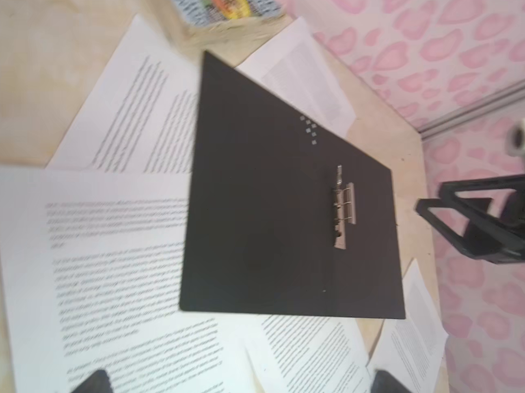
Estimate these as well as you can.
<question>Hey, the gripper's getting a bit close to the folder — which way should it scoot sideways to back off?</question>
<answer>left</answer>
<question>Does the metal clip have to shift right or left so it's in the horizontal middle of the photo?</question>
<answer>left</answer>
